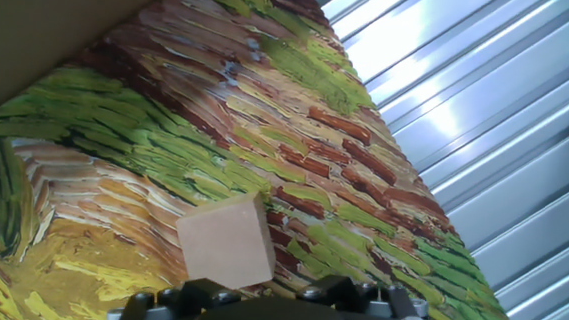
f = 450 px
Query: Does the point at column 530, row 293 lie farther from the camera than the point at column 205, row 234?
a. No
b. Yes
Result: b. Yes
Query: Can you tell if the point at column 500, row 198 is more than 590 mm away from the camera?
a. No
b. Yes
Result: a. No
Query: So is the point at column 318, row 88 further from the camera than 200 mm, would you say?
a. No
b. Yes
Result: b. Yes
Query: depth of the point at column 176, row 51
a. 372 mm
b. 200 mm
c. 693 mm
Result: a. 372 mm
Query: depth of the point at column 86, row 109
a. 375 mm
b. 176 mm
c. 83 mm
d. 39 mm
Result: a. 375 mm
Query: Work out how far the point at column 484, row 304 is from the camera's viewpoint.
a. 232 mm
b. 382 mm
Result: b. 382 mm
